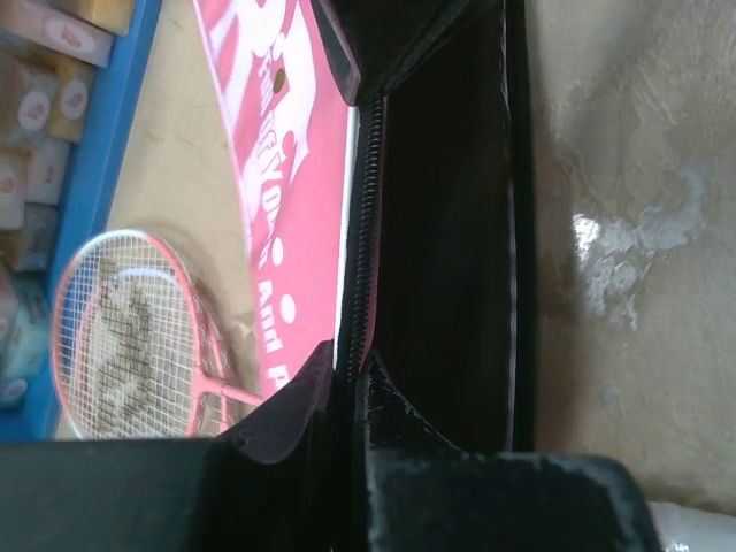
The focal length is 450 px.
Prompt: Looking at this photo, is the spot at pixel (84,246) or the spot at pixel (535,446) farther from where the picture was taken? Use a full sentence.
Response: Comparing the spot at pixel (84,246) with the spot at pixel (535,446), the object at greater depth is the spot at pixel (84,246).

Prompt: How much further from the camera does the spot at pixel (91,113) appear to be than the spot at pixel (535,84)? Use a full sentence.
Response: The distance from the camera to the spot at pixel (91,113) exceeds that to the spot at pixel (535,84) by 0.212 m.

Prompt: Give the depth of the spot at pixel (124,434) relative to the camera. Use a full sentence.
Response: The camera is separated from the spot at pixel (124,434) by 0.360 m.

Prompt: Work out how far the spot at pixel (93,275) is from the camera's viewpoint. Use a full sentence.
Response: The distance from the camera to the spot at pixel (93,275) is 0.397 m.

